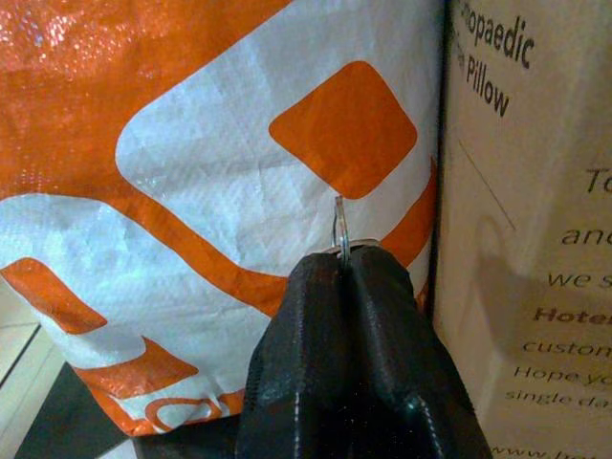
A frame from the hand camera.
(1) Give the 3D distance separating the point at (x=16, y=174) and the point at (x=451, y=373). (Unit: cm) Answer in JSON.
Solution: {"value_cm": 21.6}
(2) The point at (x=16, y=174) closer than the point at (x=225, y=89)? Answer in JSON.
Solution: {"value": false}
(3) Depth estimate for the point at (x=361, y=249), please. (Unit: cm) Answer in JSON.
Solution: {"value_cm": 9.1}
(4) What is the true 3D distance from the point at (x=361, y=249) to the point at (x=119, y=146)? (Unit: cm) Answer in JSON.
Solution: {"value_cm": 13.6}
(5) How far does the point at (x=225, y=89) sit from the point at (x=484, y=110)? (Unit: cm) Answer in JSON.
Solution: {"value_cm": 10.1}
